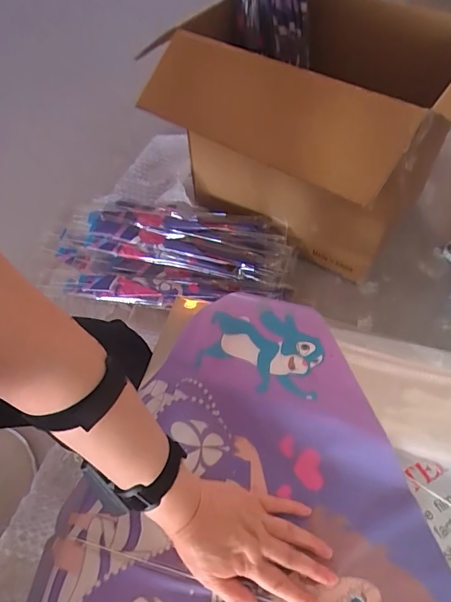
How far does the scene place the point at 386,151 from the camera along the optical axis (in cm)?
90.7

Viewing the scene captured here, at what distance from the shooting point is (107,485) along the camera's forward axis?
410 mm

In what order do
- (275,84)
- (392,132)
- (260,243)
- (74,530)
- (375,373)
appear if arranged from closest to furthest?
(74,530) < (375,373) < (392,132) < (275,84) < (260,243)

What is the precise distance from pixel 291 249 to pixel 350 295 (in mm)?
201

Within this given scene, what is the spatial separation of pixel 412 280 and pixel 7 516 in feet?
3.778

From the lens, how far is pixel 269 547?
16.33 inches

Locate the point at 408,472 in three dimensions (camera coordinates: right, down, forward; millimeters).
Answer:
(208, 194, 476)

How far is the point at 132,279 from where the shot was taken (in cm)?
113.0

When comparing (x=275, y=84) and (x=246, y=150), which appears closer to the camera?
(x=275, y=84)

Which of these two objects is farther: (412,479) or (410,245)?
(410,245)

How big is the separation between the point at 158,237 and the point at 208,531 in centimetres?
86.4

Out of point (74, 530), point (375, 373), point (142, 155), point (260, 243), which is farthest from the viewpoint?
point (142, 155)

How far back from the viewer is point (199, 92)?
1.095 metres

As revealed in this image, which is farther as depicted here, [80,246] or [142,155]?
[142,155]

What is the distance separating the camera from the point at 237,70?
0.950 m

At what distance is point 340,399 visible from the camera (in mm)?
502

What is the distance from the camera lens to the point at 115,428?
0.353m

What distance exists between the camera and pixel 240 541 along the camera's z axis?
1.355ft

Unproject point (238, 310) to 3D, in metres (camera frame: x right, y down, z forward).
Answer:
(0.019, 0.014, 0.593)

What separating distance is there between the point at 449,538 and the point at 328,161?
2.929 ft

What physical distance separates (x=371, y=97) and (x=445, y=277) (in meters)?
0.579

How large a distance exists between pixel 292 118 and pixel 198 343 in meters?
0.718

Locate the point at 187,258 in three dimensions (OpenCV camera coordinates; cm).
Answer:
(-10.3, -11.4, 113.7)
